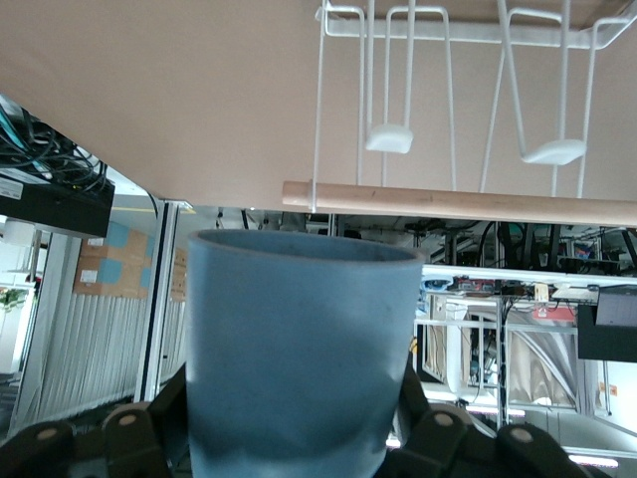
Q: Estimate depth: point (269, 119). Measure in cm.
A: 49cm
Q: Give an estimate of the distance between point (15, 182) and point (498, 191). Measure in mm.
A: 867mm
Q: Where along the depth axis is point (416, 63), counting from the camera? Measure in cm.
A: 36cm
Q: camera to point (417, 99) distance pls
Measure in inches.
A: 17in
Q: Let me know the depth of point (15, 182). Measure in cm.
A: 68cm
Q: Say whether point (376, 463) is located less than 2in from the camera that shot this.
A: no
